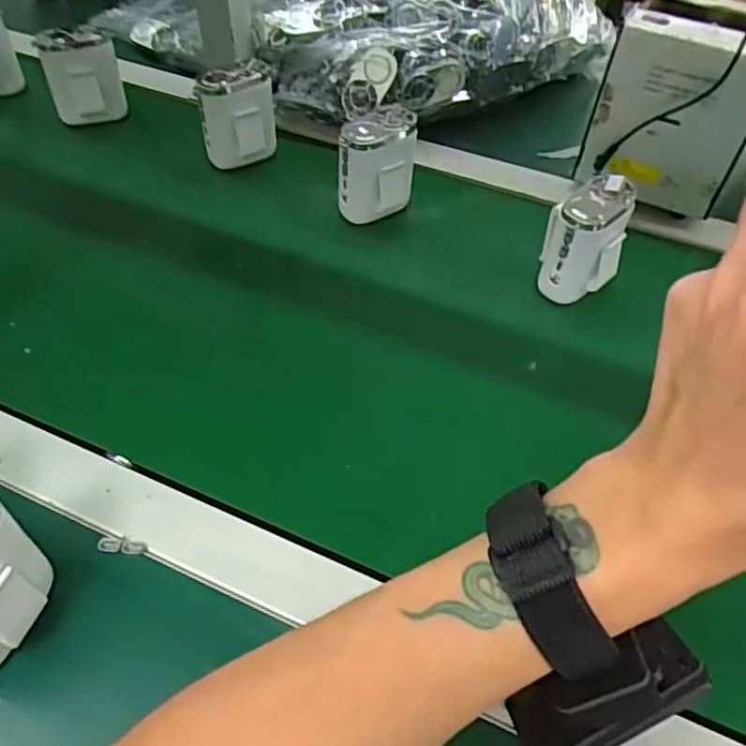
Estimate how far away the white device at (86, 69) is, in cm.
63.7
